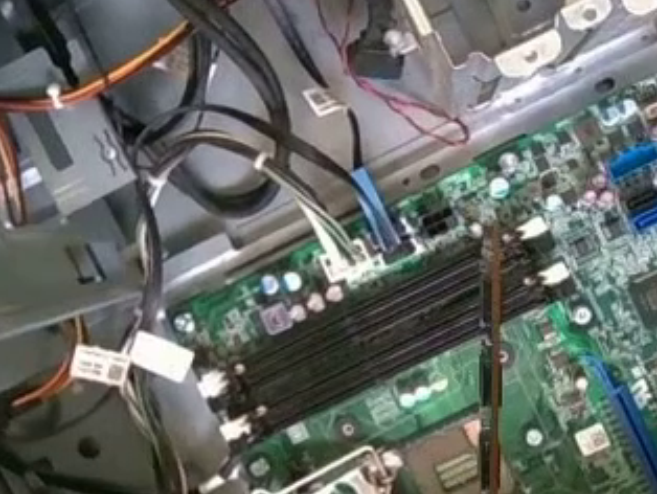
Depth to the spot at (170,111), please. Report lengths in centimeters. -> 34.3
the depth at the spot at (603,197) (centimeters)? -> 33.5
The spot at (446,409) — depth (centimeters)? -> 35.8
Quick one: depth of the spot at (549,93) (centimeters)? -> 34.9
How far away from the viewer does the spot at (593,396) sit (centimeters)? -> 34.9
